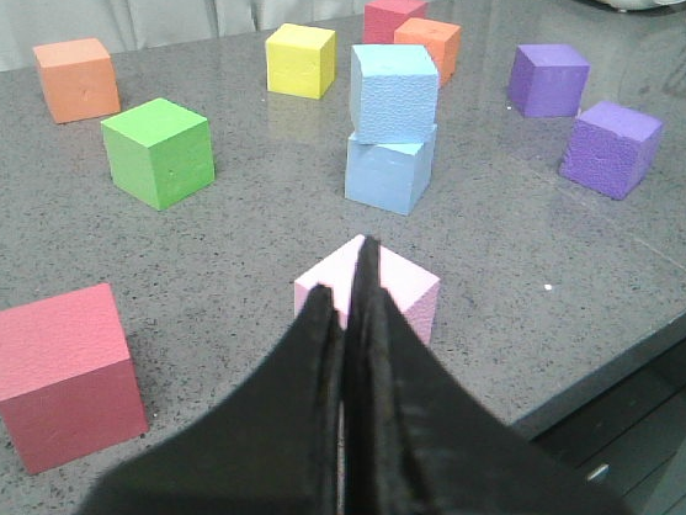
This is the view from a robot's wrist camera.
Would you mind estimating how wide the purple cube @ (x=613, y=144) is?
7.8 cm.

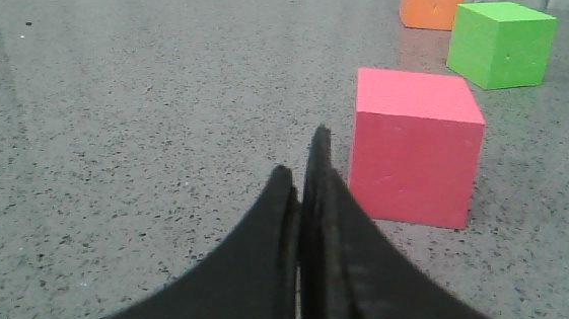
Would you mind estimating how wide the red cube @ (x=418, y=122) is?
5.9 cm.

